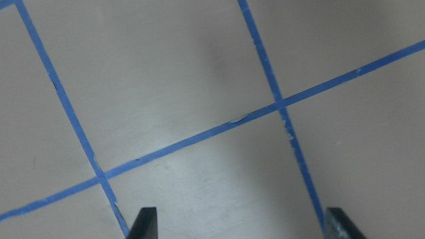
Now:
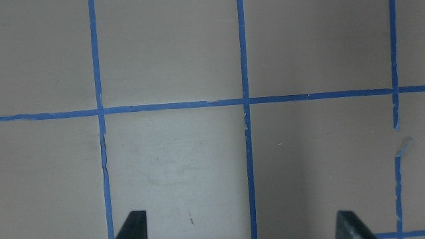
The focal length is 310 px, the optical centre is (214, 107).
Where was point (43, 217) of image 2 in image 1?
out of view
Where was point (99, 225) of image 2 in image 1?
out of view
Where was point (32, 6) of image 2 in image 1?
out of view
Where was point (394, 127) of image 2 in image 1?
out of view
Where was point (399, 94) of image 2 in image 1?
out of view
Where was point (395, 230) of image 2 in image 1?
out of view
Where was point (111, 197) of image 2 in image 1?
out of view
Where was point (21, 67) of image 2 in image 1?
out of view
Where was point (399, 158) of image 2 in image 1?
out of view
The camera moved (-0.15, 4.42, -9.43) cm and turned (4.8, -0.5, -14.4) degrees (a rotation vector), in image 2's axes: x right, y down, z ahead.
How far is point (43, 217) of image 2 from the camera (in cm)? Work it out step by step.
Match in image 1: out of view, so can't triangulate
Estimated depth ≈ 52.8 cm
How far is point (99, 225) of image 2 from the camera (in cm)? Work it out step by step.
Match in image 1: out of view, so can't triangulate
Estimated depth ≈ 52.7 cm
